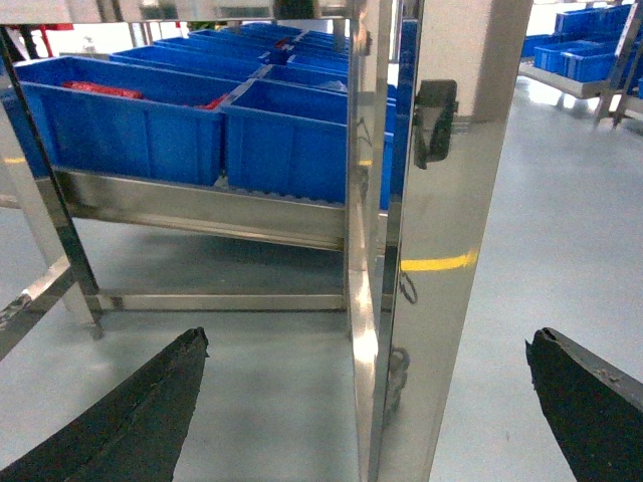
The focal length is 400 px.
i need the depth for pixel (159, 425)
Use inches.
3 in

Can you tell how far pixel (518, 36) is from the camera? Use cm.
14 cm

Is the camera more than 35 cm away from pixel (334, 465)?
Yes

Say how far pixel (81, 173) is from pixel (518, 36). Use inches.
34 in

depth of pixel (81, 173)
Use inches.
31 in

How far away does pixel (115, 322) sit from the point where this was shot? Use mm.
932 mm

